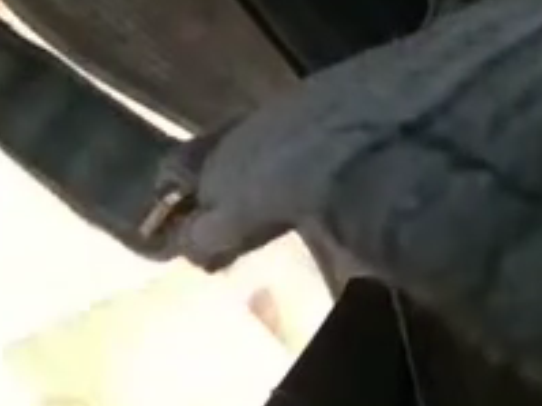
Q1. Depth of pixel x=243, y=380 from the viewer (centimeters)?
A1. 36.6 cm from the camera.

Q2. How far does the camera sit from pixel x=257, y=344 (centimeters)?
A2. That's 37.8 cm.

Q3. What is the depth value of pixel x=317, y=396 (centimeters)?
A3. Depth: 7.5 cm.

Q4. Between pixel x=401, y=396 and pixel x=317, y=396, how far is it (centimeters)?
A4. It's about 0.8 cm.

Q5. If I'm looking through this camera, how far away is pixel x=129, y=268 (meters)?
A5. Maybe 0.393 m.

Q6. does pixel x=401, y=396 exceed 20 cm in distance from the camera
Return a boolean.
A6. false

